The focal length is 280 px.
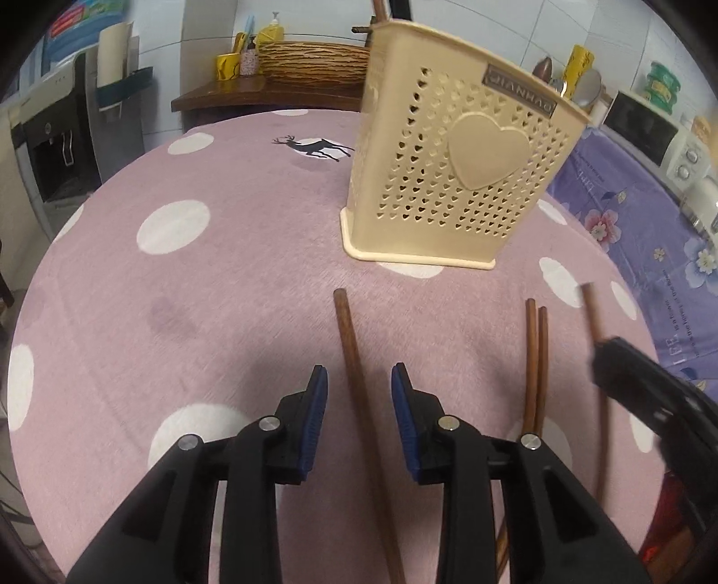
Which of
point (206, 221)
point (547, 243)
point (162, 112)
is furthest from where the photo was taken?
point (162, 112)

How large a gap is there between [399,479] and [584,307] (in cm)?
26.2

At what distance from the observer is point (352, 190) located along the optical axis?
0.593ft

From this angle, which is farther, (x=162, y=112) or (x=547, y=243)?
(x=162, y=112)

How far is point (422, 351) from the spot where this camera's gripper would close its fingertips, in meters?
0.047

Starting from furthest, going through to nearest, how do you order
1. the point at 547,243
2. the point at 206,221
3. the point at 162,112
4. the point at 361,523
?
the point at 162,112, the point at 547,243, the point at 206,221, the point at 361,523

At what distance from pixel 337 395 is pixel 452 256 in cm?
13.7

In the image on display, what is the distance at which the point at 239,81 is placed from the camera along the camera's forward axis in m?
0.599

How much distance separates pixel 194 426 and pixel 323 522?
76 millimetres

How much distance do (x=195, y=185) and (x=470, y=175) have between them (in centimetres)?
24.3

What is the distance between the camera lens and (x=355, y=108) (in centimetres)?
56.3

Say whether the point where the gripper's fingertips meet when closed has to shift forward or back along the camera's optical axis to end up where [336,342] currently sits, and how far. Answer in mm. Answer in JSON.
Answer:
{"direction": "forward", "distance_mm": 21}

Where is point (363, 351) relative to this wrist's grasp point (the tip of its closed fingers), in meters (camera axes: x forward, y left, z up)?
(0.020, -0.002, 0.007)

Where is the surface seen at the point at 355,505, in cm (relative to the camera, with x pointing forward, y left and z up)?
(10.0, 0.2, -9.3)

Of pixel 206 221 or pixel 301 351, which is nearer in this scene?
pixel 301 351

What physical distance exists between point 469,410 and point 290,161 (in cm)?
28.7

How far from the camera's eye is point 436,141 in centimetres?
12.6

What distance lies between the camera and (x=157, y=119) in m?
0.530

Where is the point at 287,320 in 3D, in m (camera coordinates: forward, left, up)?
(0.153, 0.041, -0.010)

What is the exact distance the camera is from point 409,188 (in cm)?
15.2

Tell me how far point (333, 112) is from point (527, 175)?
413mm

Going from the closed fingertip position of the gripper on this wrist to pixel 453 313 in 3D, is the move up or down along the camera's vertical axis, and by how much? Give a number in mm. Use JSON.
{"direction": "up", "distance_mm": 27}

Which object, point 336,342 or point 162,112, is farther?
point 162,112

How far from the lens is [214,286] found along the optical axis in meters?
0.157

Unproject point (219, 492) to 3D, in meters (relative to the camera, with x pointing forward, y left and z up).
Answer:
(0.091, 0.064, -0.087)

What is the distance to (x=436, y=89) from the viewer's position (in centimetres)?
10.0

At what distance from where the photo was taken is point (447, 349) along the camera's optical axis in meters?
0.162
